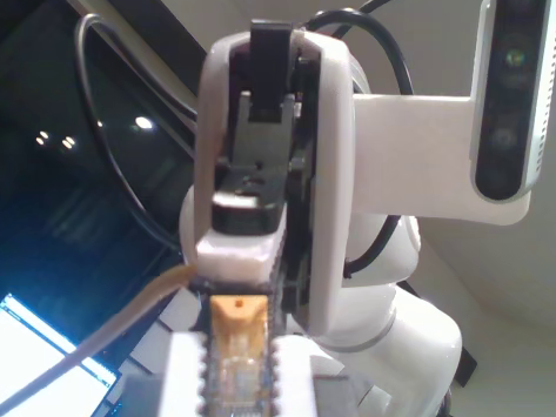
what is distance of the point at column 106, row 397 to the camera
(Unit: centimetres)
199
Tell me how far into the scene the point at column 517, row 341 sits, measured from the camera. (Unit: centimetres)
339
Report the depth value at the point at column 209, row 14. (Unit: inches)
106
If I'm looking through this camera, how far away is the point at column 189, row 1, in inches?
104
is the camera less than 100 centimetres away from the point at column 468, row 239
no
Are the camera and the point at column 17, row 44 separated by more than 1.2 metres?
yes
